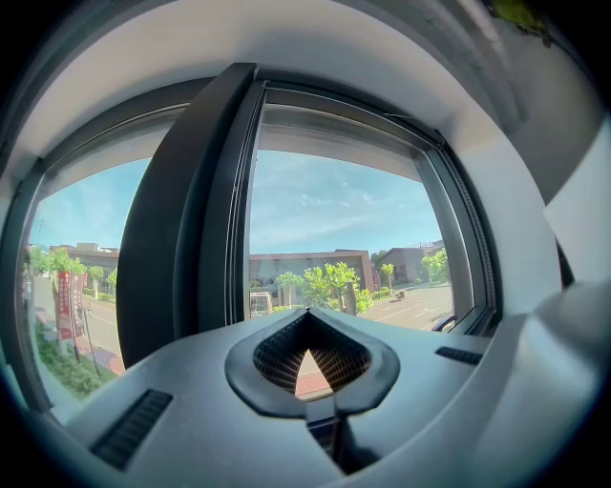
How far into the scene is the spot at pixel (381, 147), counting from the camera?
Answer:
I'd say 54.4 centimetres.
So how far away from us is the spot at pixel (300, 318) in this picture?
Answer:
The camera is 9.3 centimetres from the spot at pixel (300, 318).
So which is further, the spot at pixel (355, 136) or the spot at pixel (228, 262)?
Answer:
Looks like the spot at pixel (355, 136).
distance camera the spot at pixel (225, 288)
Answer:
Around 12.9 centimetres.
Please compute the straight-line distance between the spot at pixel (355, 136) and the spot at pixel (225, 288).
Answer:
That's roughly 66.4 centimetres.
